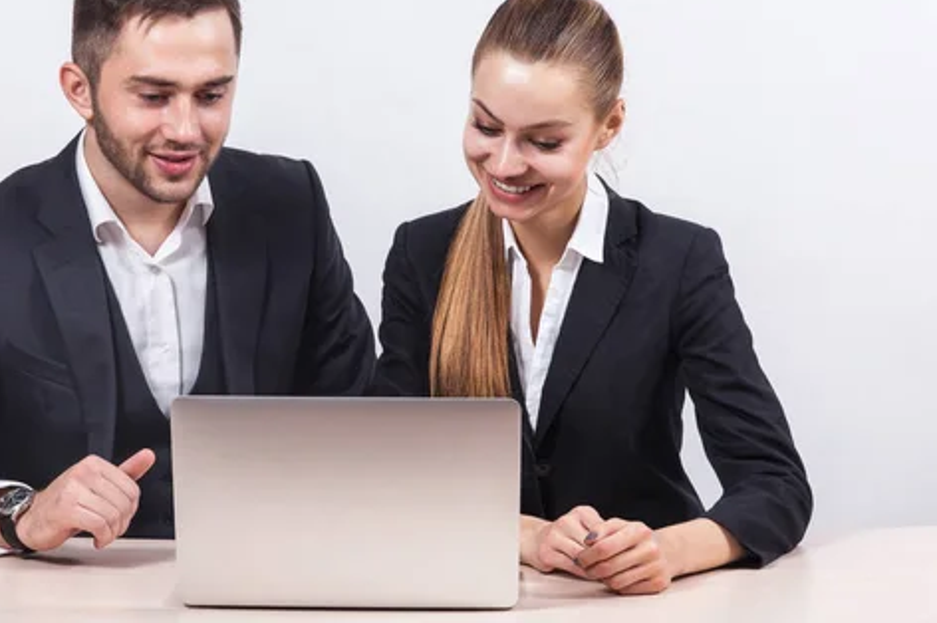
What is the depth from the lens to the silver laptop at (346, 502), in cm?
206.4
